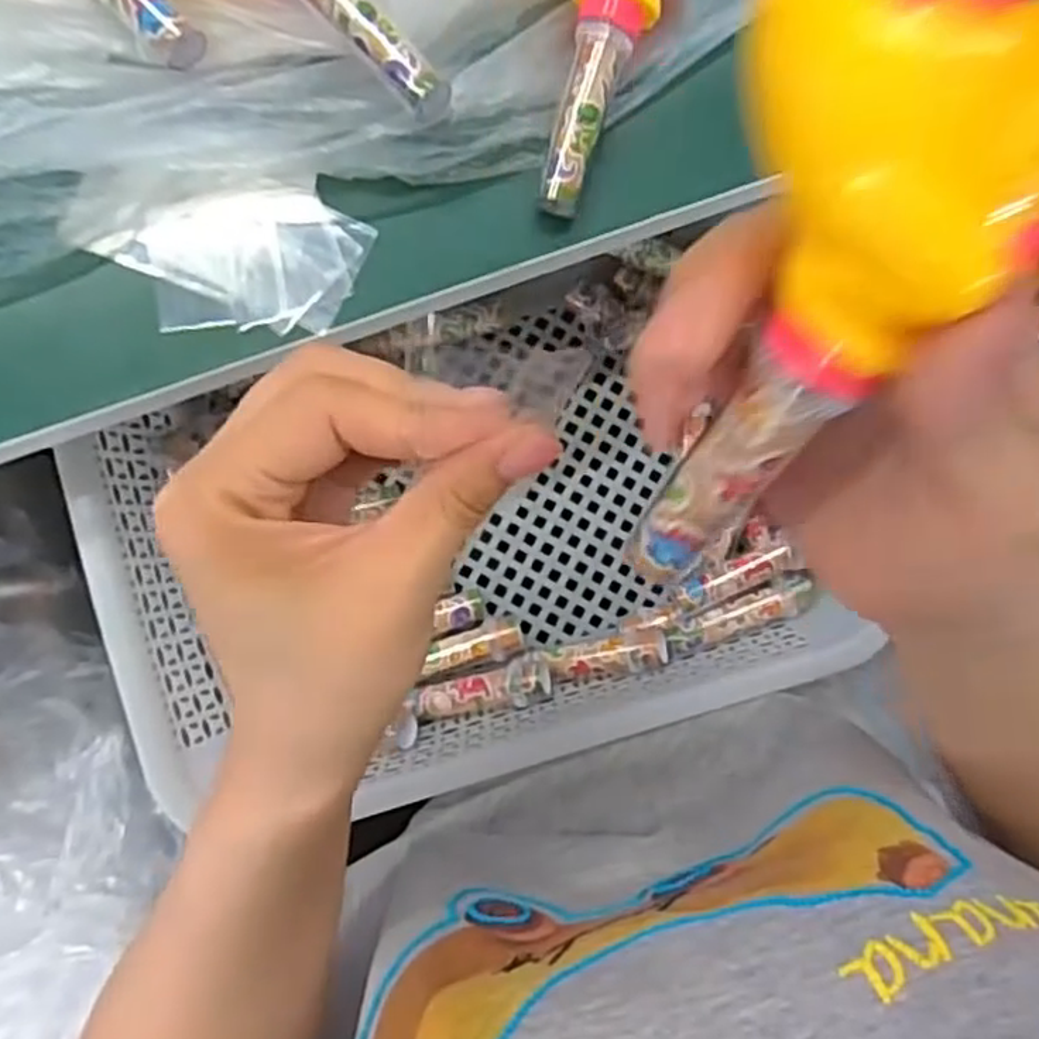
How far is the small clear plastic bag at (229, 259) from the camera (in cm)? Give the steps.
Edge pixels: (83, 245), (371, 245)
Physical span ~ 11.2 cm
Apparent span = 371 - 83 = 288 px
Focal length ~ 870 px
Distance from the camera = focal length * physical span / apparent span = 870 * 11.2 / 288 = 33.8 cm
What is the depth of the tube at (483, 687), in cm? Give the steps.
Edge pixels: (416, 715), (551, 671)
Physical span ~ 7.3 cm
Apparent span = sqrt((551 - 416)**2 + (715 - 671)**2) = 142 px
Distance from the camera = focal length * physical span / apparent span = 870 * 7.3 / 142 = 44.7 cm
